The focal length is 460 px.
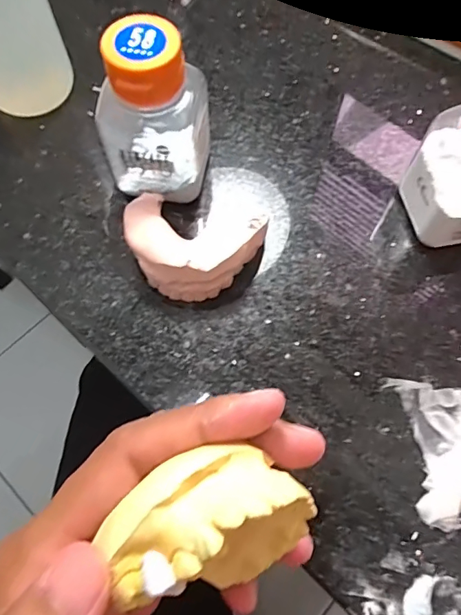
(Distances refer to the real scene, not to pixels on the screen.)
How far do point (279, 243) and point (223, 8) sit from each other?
0.16m

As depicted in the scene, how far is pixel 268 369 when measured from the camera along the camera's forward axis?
194 mm

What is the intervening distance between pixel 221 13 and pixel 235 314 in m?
0.19

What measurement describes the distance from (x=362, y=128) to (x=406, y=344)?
12.0cm

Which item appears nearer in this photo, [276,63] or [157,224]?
[157,224]

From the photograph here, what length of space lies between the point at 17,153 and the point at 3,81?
3.4cm

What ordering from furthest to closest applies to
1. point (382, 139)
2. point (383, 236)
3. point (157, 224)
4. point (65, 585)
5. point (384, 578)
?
point (382, 139) → point (383, 236) → point (157, 224) → point (384, 578) → point (65, 585)

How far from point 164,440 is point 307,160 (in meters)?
0.17

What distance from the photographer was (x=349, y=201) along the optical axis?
226 millimetres

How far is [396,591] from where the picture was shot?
0.16 m

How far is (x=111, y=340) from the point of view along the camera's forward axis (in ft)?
0.65

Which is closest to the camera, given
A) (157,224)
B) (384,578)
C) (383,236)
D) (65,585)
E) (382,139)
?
(65,585)

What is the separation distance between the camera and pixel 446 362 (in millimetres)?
196

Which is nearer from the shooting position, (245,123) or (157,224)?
(157,224)

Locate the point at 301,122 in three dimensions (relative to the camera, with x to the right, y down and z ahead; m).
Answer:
(0.038, -0.099, 0.245)

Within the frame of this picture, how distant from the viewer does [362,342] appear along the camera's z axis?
0.653 ft

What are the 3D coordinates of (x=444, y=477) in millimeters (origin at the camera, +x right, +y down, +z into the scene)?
(83, 66, 177)

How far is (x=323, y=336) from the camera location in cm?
20.0

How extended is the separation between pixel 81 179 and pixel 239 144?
8.3cm

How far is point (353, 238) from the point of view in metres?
0.22

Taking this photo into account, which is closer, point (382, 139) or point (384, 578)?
point (384, 578)

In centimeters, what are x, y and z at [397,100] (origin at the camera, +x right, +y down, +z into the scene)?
(9.1, -11.3, 24.9)

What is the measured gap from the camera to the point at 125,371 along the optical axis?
0.19 metres
